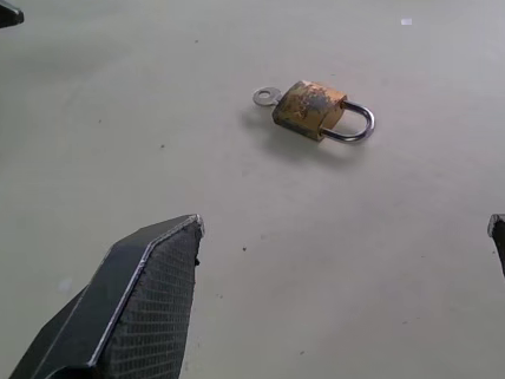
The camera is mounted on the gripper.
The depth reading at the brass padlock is 0.203 metres.
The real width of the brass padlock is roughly 0.025 metres.
